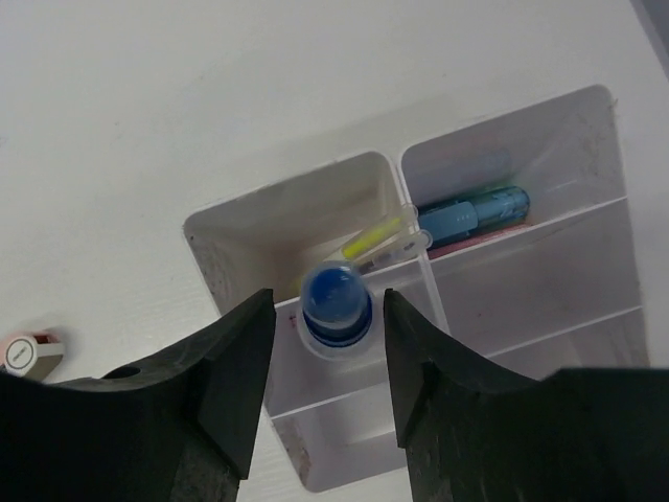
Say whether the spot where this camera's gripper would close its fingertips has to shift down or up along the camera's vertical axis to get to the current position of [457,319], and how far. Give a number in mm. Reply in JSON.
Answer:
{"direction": "down", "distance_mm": 31}

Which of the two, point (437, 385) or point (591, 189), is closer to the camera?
point (437, 385)

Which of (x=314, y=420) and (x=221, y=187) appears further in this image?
(x=221, y=187)

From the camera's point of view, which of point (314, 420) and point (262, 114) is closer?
point (314, 420)

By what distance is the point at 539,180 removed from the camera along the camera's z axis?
24.6 centimetres

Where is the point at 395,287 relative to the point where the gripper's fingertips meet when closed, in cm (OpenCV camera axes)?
(3.0, -0.1, 4.2)

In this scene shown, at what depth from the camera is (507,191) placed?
27.6 centimetres

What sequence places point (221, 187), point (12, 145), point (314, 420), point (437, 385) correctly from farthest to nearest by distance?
1. point (12, 145)
2. point (221, 187)
3. point (314, 420)
4. point (437, 385)

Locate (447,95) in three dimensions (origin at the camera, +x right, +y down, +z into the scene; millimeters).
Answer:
(81, -118, 317)

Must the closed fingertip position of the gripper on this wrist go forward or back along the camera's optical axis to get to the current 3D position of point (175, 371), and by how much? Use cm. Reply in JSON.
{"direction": "back", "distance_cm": 7.3}

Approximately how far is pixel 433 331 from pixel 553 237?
18.7 centimetres

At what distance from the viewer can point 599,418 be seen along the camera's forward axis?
0.102 ft

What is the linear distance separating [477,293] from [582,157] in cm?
11.9

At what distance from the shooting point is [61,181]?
333 millimetres

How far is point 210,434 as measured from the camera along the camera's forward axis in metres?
0.082

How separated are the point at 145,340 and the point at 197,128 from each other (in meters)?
0.171

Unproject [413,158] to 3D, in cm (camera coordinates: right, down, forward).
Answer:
(3.1, -3.9, 18.0)

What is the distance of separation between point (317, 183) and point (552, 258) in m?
0.172

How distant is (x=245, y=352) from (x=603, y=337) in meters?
0.208

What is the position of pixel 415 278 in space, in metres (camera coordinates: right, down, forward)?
(0.033, 0.014, 0.186)

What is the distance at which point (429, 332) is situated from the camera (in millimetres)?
103

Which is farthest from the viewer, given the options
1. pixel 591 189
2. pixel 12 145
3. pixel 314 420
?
pixel 12 145

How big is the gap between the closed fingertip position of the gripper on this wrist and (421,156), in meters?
0.079

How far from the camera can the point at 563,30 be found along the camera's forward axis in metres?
0.318

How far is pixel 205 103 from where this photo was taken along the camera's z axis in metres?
0.334

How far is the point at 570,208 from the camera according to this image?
0.223 m

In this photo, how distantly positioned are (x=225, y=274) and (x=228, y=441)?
0.380ft
